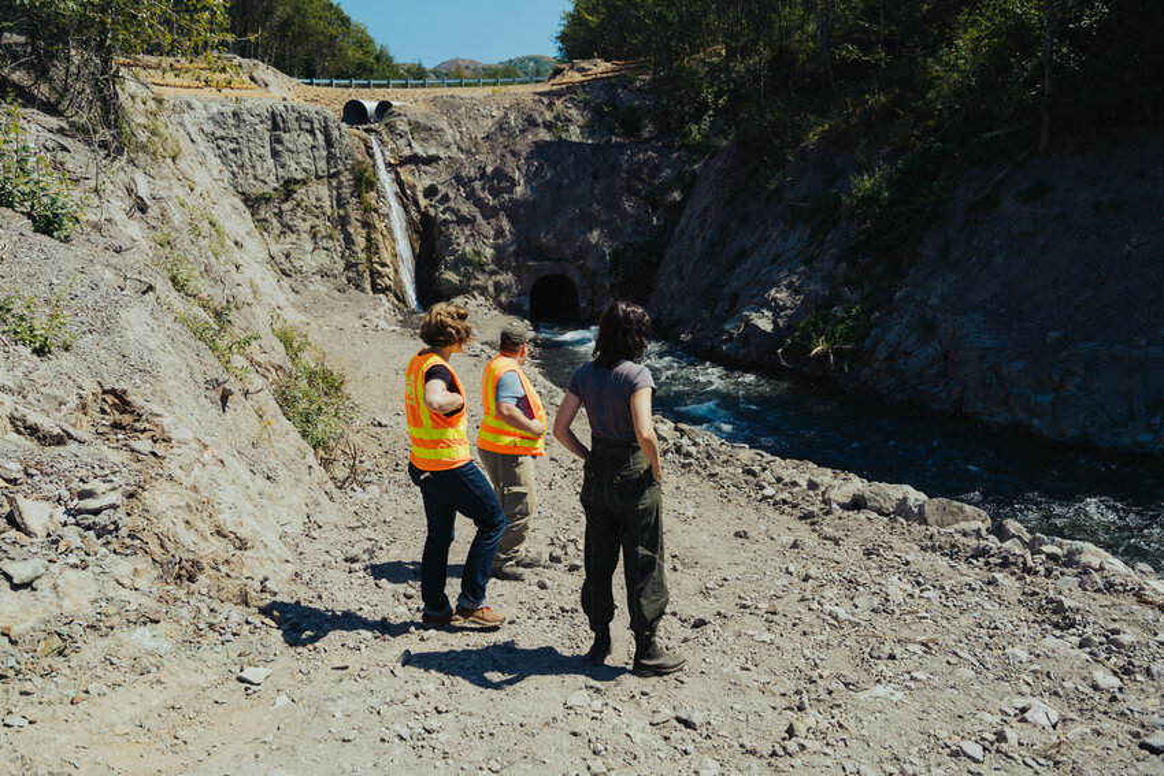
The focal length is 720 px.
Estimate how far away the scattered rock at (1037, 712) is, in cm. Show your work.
Opposite edges: (1021, 707), (1056, 724)
True size ≈ 24.4 cm
Size in pixels = √((1056 − 1021)² + (724 − 707)²) = 39 px
Depth = focal length × true size ÷ size in pixels = 720 × 24.4 ÷ 39 = 450.5 cm
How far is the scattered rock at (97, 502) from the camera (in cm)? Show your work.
Opposite edges: (74, 510), (122, 497)
True size ≈ 30.8 cm
Size in pixels = √((122 − 74)² + (510 − 497)²) = 50 px
Depth = focal length × true size ÷ size in pixels = 720 × 30.8 ÷ 50 = 443.5 cm
